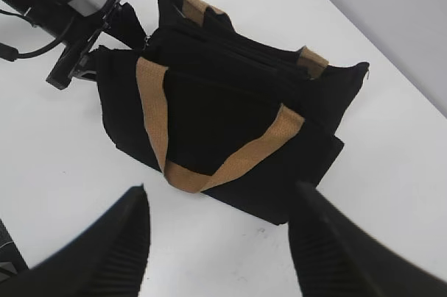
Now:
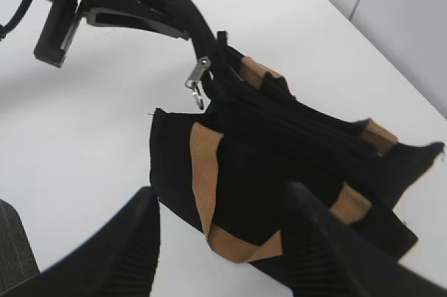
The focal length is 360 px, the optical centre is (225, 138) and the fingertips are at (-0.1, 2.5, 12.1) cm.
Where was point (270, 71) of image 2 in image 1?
[211, 7]
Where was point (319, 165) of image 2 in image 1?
[259, 90]
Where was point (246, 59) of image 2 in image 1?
out of view
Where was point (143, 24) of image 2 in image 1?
out of view
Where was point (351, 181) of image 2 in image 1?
[287, 102]
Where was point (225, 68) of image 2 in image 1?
[169, 7]
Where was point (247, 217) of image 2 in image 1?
[198, 149]
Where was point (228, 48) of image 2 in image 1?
out of view
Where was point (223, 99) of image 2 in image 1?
[165, 32]
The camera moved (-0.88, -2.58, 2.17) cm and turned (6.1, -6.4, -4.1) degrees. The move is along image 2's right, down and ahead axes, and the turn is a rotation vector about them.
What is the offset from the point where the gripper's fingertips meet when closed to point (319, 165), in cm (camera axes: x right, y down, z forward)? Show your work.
Same point in image 1: (259, 90)
Lens distortion: small
Corrected for the turn = (259, 90) rotated by (-6.1, 6.4, 4.1) degrees = (302, 132)
Disparity in y = 132 - 165 = -33 px
Pixels from centre = 132 - 138 = -6 px
Depth = (focal length · move down - pixels from centre · move ahead) / disparity = (360 · (-2.58) - (-6) · 2.17) / (-33) = (-928.8 - (-13.02)) / (-33) = -915.78 / (-33) = 27.8 cm
Right of the camera = (x - centre x) · depth / focal length = (319 - 225) · 27.8 / 360 = 7.3 cm
Down from the camera = (y - centre y) · depth / focal length = (165 - 138) · 27.8 / 360 = 2.1 cm
Offset = (right, down, depth) - fingertips = (7.3, 2.1, 27.8) - (-0.1, 2.5, 12.1) = (7.4, -0.4, 15.7) cm
Between the fingers? no
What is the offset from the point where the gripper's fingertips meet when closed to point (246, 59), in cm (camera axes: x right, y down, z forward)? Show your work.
Same point in image 1: out of view, so can't triangulate
Estimated depth ≈ 31.5 cm
Right of the camera = (x - centre x) · depth / focal length = (246 - 225) · 31.5 / 360 = 1.8 cm
Down from the camera = (y - centre y) · depth / focal length = (59 - 138) · 31.5 / 360 = -6.9 cm
Offset = (right, down, depth) - fingertips = (1.8, -6.9, 31.5) - (-0.1, 2.5, 12.1) = (1.9, -9.4, 19.4) cm
Between the fingers? no
